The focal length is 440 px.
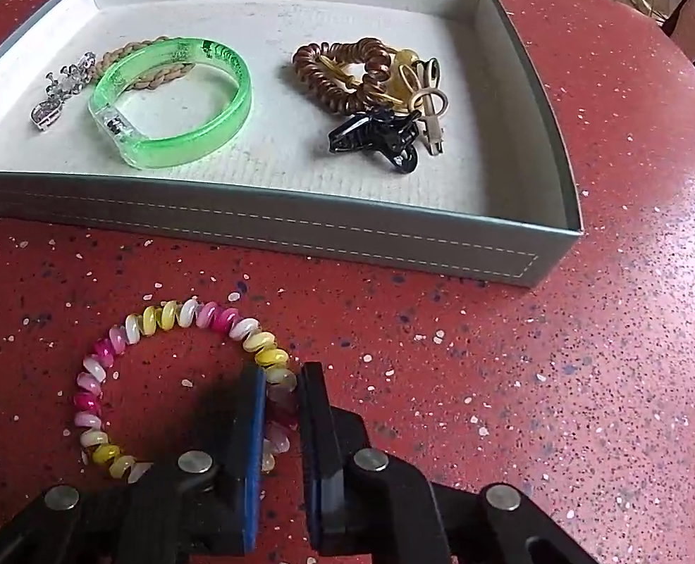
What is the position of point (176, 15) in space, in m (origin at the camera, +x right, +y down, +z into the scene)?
(-0.108, -0.180, 0.233)

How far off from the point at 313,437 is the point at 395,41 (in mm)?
226

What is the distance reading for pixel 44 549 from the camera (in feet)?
0.156

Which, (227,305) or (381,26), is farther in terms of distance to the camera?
(381,26)

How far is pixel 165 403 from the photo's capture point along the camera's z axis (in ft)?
0.405

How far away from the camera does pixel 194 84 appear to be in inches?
7.53

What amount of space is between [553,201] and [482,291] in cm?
4.3

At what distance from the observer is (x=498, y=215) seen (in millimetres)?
168

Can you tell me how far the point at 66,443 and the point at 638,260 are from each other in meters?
0.241

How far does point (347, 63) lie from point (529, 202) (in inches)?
4.39

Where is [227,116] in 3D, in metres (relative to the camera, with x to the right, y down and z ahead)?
(-0.047, -0.067, 0.161)

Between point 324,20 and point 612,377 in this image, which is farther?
point 324,20

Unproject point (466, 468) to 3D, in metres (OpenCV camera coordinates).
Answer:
(0.039, 0.057, 0.123)

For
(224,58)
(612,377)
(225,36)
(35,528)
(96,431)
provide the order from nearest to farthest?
(35,528) < (96,431) < (612,377) < (224,58) < (225,36)

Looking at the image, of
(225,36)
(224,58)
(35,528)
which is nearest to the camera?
(35,528)

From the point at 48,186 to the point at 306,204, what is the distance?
93 mm

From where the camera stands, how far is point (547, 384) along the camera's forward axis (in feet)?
0.454

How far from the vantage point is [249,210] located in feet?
0.421

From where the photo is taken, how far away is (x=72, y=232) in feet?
0.491

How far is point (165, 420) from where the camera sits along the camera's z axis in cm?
12.1

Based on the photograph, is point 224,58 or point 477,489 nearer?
point 477,489

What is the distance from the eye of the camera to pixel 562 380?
0.458 ft

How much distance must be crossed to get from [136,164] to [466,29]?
0.739 ft
